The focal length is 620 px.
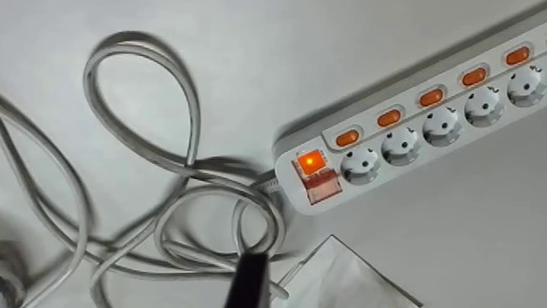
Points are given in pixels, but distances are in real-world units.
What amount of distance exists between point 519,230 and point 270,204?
28.8 centimetres

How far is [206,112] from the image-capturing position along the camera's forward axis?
59.7cm

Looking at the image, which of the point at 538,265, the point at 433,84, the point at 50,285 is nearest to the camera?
the point at 433,84

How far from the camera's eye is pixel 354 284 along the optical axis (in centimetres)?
68.1

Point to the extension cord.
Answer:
[441, 110]

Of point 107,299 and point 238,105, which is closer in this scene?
point 238,105

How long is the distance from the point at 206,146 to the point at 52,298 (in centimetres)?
23.9

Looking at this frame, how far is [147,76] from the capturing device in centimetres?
57.9

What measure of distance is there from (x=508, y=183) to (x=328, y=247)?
20.5 centimetres

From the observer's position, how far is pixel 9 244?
0.639 meters

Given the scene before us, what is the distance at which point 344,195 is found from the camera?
0.597 m

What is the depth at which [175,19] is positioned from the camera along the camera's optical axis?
0.560 meters

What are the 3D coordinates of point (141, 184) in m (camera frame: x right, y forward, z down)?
(-0.129, 0.623, 0.031)

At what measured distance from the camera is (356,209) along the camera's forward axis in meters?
0.648

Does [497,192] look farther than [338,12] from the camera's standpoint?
Yes

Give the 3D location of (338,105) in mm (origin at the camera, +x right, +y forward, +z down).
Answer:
(63, 602, -46)

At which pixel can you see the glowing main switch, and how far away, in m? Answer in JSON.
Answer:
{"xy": [310, 162], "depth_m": 0.585}

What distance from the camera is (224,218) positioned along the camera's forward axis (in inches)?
25.39

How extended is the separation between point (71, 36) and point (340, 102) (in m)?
0.245
